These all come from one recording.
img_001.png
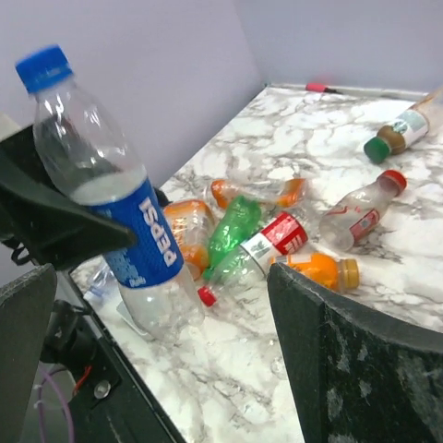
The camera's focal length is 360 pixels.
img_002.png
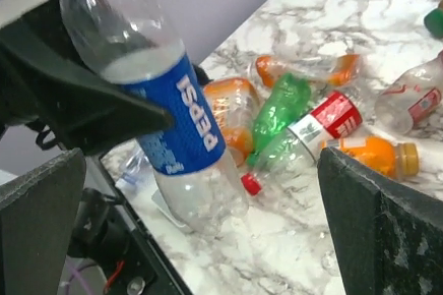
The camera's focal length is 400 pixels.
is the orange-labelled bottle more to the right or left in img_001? right
